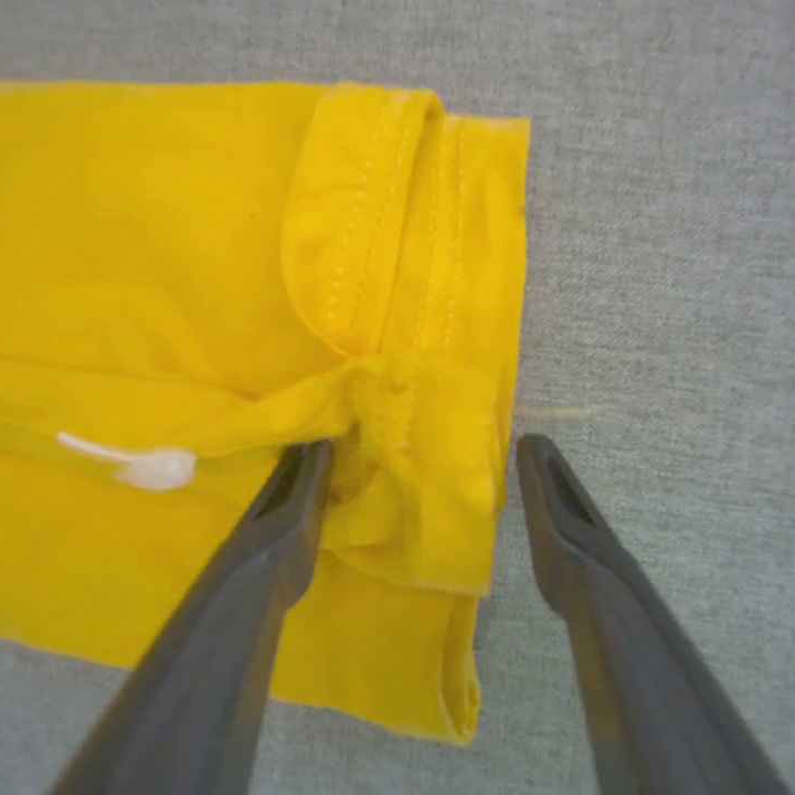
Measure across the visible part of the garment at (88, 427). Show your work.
Physical size ≈ 12.7 cm
Endpoints: (68, 654), (119, 85)
Size in pixels = √((119 − 68)² + (654 − 85)²) = 571 px
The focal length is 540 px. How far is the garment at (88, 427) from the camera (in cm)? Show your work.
Depth = focal length × physical size ÷ size in pixels = 540 × 12.7 ÷ 571 = 12.0 cm
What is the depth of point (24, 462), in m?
0.120
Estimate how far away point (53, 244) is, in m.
0.116
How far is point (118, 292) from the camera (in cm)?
11.3
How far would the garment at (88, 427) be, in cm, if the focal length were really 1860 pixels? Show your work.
Depth = focal length × physical size ÷ size in pixels = 1860 × 12.7 ÷ 571 = 41.4 cm
